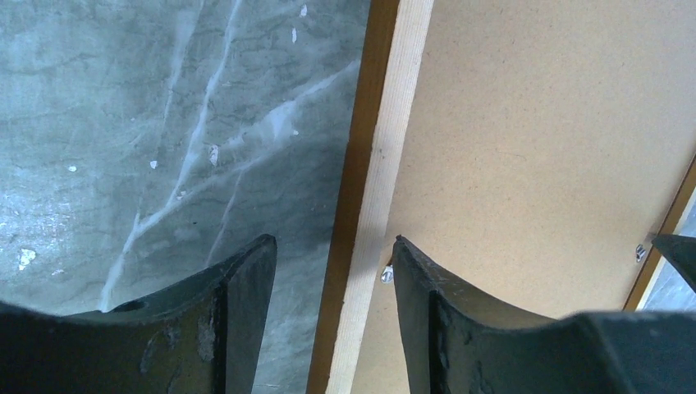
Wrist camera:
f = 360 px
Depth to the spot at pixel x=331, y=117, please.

About 14.6 centimeters.

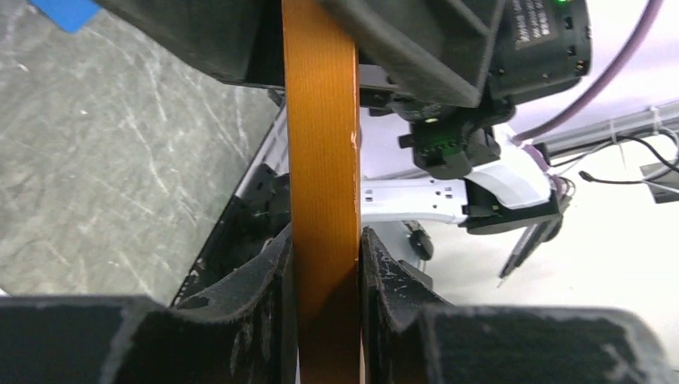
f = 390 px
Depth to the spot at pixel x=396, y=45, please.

About 9.8 centimeters.

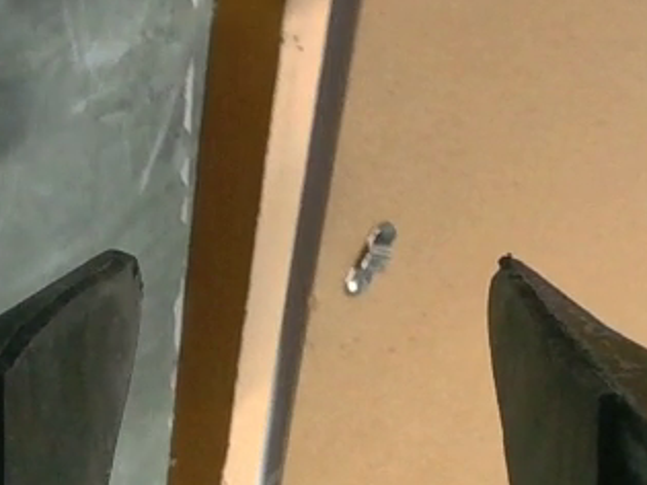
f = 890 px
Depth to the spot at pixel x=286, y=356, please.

About 23.7 centimeters.

